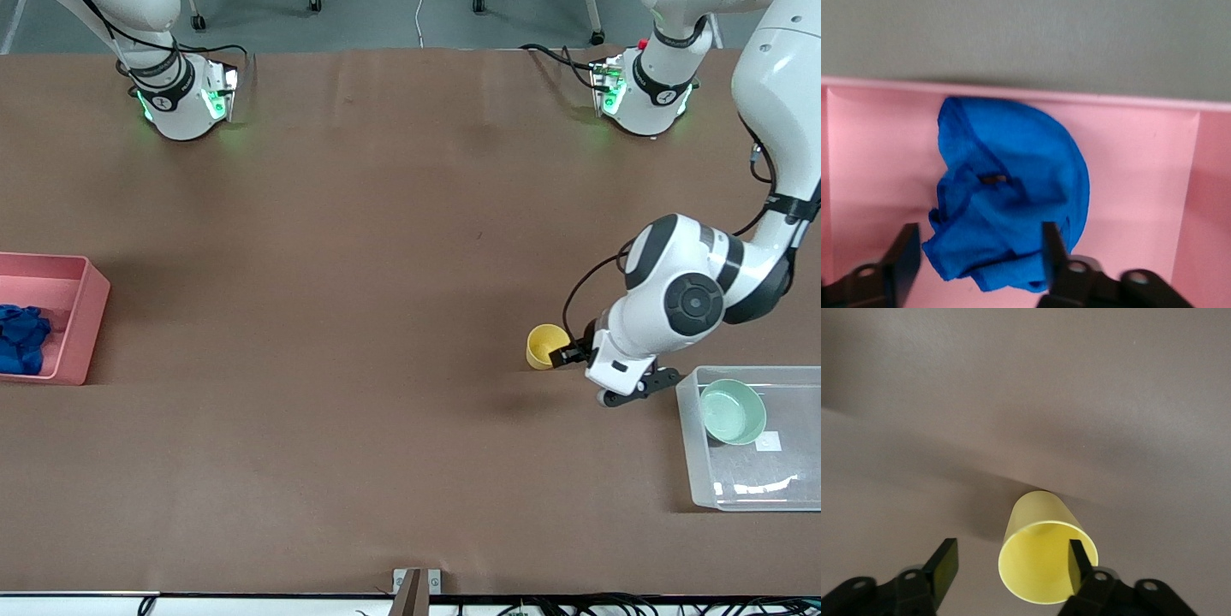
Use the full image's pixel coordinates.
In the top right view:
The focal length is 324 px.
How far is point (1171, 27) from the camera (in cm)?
24.9
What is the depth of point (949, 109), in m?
0.25
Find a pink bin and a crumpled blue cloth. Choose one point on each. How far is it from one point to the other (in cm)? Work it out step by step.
Pink bin: pixel (1149, 168), depth: about 26.9 cm
Crumpled blue cloth: pixel (1012, 188), depth: about 24.2 cm
Offset in the image plane: about 11.7 cm
Depth offset = 26.9 - 24.2 = 2.7 cm
Distance = sqrt(offset in the image plane^2 + depth offset^2) = sqrt(11.7^2 + 2.7^2) = 12.0 cm
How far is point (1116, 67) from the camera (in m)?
0.25
